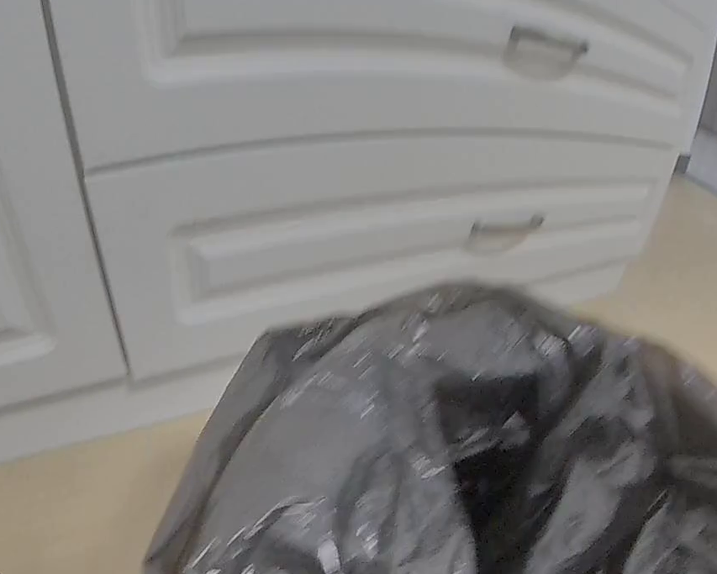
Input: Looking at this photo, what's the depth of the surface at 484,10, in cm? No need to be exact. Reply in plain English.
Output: Roughly 34 centimetres from the viewpoint.
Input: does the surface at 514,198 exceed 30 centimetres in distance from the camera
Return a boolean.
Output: true
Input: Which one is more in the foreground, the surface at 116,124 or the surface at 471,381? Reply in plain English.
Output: The surface at 471,381 is nearer the lens.
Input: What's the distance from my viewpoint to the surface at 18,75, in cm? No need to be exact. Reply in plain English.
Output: 19 centimetres.
